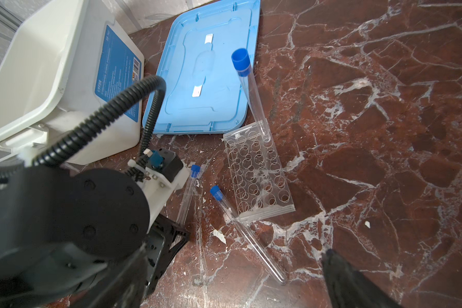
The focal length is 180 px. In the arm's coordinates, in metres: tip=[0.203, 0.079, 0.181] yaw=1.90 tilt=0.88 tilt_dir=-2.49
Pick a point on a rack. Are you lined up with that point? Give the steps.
Rack: at (256, 175)
Spot straight below the gripper: (275, 237)
Error right in the picture ≈ -0.022 m
Error up in the picture ≈ 0.087 m
Picture right, in the arm's axes = (cos(yaw), sin(yaw)) = (cos(1.90), sin(1.90)) = (-0.323, 0.946)
Picture up, in the arm's axes = (-sin(yaw), cos(yaw)) = (-0.946, -0.323)
Move = error right × picture right + error up × picture up = -0.022 × (-0.323, 0.946) + 0.087 × (-0.946, -0.323) = (-0.075, -0.049) m
Target = tip + move = (0.203, 0.079) + (-0.075, -0.049) = (0.128, 0.030) m
Length of the move = √((-0.075)² + (-0.049)²) = 0.090 m
Lined up (within 0.02 m)? 0.090 ≥ 0.02, so no
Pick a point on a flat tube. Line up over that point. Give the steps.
Flat tube: at (248, 236)
Spot straight below the gripper: (275, 237)
Error right in the picture ≈ -0.039 m
Error up in the picture ≈ 0.002 m
Picture right, in the arm's axes = (cos(yaw), sin(yaw)) = (cos(1.90), sin(1.90)) = (-0.323, 0.946)
Picture up, in the arm's axes = (-sin(yaw), cos(yaw)) = (-0.946, -0.323)
Move = error right × picture right + error up × picture up = -0.039 × (-0.323, 0.946) + 0.002 × (-0.946, -0.323) = (0.011, -0.038) m
Target = tip + move = (0.203, 0.079) + (0.011, -0.038) = (0.214, 0.041) m
Length of the move = √(0.011² + (-0.038)²) = 0.040 m
Lined up before the move (within 0.02 m)? 0.040 ≥ 0.02, so no
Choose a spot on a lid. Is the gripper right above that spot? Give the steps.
Lid: at (206, 67)
Spot straight below the gripper: (275, 237)
Error right in the picture ≈ -0.125 m
Error up in the picture ≈ 0.330 m
Picture right, in the arm's axes = (cos(yaw), sin(yaw)) = (cos(1.90), sin(1.90)) = (-0.323, 0.946)
Picture up, in the arm's axes = (-sin(yaw), cos(yaw)) = (-0.946, -0.323)
Move = error right × picture right + error up × picture up = -0.125 × (-0.323, 0.946) + 0.330 × (-0.946, -0.323) = (-0.272, -0.225) m
Target = tip + move = (0.203, 0.079) + (-0.272, -0.225) = (-0.069, -0.146) m
Length of the move = √((-0.272)² + (-0.225)²) = 0.353 m
Lined up (within 0.02 m)? 0.353 ≥ 0.02, so no
